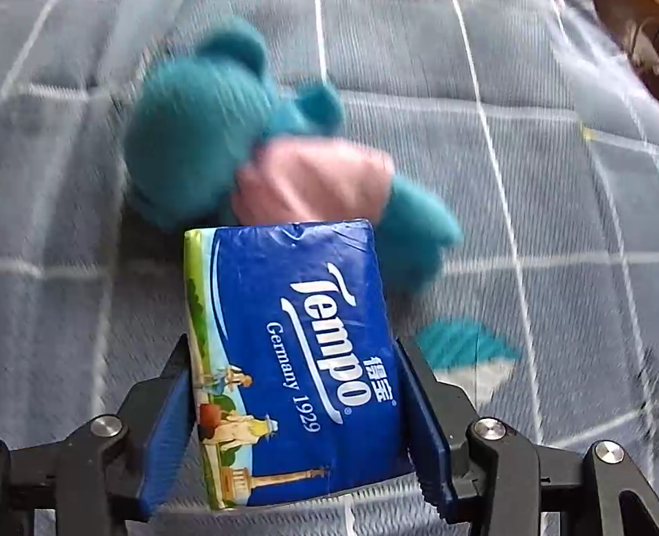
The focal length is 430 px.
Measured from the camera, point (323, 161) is 6.4 in away.
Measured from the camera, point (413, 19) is 10.2 in away.
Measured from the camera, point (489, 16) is 10.7 in away.
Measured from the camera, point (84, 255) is 6.8 in away.
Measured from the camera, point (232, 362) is 4.0 in away.
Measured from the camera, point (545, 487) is 2.7 in away.
